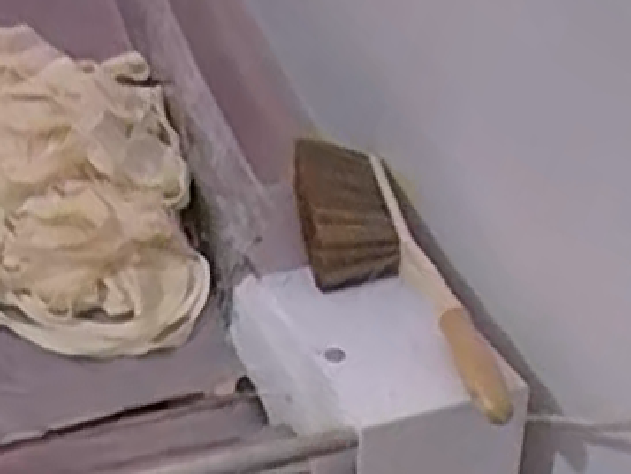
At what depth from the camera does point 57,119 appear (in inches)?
37.39

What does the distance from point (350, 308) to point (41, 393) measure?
243 millimetres

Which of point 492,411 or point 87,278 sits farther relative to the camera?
point 87,278

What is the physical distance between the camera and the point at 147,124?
1002 millimetres

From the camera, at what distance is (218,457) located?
0.74 meters

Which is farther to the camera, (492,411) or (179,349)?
(179,349)

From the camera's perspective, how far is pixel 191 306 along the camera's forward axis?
37.11 inches

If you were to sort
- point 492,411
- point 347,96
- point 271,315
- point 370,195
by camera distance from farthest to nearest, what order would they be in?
1. point 347,96
2. point 370,195
3. point 271,315
4. point 492,411

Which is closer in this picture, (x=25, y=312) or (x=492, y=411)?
(x=492, y=411)

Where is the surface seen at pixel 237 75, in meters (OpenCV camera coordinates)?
(-0.090, -0.188, 1.343)

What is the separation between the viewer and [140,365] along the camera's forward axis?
35.81 inches

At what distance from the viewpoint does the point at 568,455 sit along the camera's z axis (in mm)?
801

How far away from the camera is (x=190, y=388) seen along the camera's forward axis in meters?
0.91

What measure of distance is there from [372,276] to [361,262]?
18mm

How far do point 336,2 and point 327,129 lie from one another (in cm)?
13.3

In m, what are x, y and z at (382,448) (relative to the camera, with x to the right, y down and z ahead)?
(0.045, 0.141, 0.754)

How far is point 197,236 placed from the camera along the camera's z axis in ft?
3.24

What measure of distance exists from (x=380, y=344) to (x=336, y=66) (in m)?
0.35

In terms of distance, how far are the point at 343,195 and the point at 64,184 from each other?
0.22 metres

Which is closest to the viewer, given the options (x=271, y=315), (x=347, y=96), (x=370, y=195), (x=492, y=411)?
(x=492, y=411)

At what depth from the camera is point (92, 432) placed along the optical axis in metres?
0.86

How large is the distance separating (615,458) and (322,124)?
0.48 metres

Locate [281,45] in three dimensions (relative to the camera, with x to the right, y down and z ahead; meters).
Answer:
(-0.033, -0.193, 1.156)
